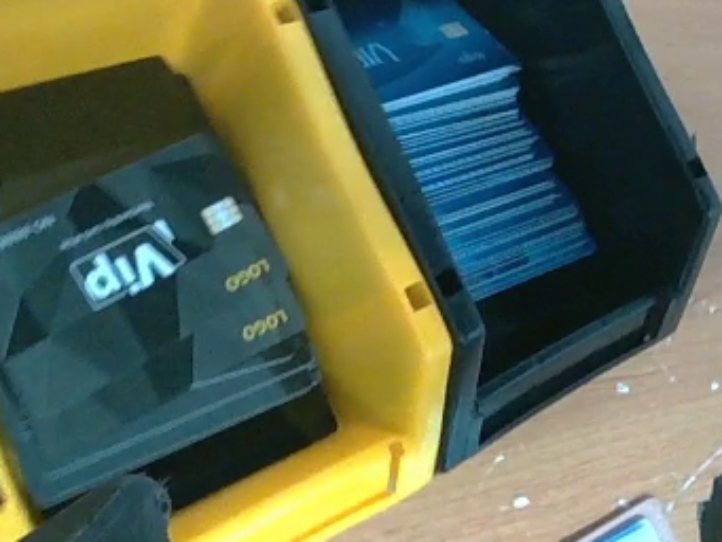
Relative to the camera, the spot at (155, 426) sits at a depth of 247 mm.
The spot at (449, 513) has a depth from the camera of 303 mm.
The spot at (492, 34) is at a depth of 328 mm.
